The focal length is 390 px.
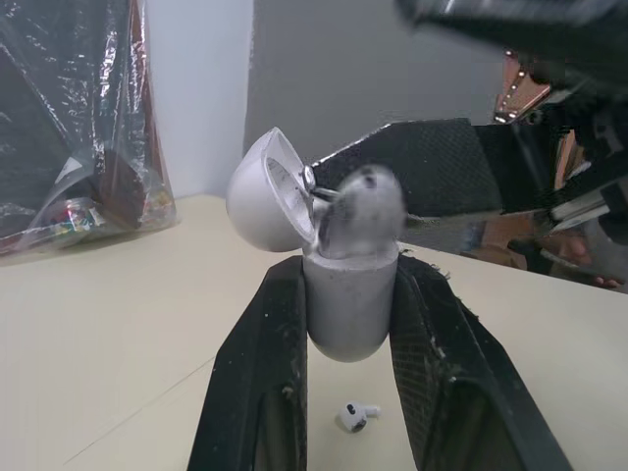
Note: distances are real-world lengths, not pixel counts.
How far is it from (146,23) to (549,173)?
0.580 meters

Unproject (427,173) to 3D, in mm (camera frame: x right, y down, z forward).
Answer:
(27, -15, 95)

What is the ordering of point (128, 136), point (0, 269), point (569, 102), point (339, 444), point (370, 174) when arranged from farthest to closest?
point (128, 136) > point (0, 269) > point (339, 444) > point (569, 102) > point (370, 174)

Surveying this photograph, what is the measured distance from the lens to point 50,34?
0.425 metres

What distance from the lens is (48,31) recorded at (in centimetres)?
42.4

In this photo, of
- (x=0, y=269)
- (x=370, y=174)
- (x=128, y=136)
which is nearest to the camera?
(x=370, y=174)

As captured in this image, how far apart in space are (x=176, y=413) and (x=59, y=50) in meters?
0.429

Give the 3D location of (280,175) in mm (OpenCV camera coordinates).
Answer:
(-7, -13, 81)

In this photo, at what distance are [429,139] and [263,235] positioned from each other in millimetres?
49

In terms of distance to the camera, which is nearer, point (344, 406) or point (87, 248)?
point (344, 406)

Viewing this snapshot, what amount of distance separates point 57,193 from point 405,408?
0.474m

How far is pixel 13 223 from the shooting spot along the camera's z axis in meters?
0.402

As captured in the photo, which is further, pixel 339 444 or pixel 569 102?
pixel 339 444

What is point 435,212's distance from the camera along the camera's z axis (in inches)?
3.75

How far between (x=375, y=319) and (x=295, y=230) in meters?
0.025

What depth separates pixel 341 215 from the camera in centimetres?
7.6

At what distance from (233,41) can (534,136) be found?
0.770 meters

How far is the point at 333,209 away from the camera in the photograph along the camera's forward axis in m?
0.078

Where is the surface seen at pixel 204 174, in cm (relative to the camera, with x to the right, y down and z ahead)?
(-22.2, -12.2, 77.0)

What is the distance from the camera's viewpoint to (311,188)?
8.5 cm

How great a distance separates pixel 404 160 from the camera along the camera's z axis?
9.2 cm

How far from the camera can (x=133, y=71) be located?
0.506m

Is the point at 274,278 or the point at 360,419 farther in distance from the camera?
the point at 360,419
